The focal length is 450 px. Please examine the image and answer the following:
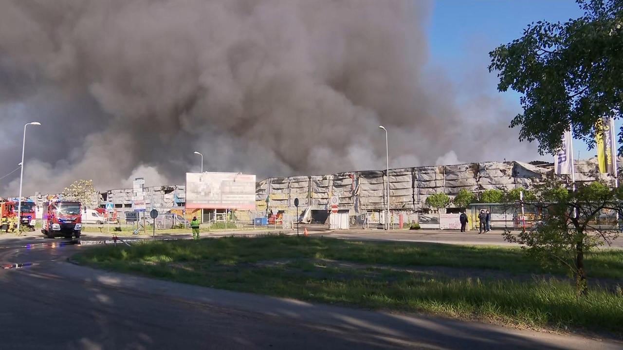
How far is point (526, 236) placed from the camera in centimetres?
683

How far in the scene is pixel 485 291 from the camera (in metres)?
7.26

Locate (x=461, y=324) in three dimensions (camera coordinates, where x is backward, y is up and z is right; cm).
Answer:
(-623, -206, 207)

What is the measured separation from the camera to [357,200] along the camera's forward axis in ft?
188

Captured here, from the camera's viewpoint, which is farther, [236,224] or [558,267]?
[236,224]

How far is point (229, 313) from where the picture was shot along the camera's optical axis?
706cm

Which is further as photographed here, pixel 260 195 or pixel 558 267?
pixel 260 195

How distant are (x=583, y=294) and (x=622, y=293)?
88 cm

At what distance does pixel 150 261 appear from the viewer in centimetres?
1388

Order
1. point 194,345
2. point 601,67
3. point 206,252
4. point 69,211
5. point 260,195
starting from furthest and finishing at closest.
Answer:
point 260,195
point 69,211
point 206,252
point 601,67
point 194,345

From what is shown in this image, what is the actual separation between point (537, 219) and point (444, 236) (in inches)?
865

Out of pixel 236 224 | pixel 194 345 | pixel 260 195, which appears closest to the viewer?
pixel 194 345

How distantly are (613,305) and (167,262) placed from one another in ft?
38.3

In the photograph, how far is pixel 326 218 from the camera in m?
60.0

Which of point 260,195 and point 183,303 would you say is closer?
point 183,303

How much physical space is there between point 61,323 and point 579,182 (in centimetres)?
791

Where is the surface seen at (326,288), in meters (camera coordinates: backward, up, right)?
(-8.82, -2.23, 0.30)

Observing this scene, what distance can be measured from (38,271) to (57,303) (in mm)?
5200

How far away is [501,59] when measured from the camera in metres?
7.21

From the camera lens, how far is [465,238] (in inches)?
1009

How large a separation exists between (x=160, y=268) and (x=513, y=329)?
890 centimetres

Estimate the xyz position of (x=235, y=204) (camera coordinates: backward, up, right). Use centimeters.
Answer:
(-5197, -342, -872)

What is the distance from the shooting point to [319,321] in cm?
654
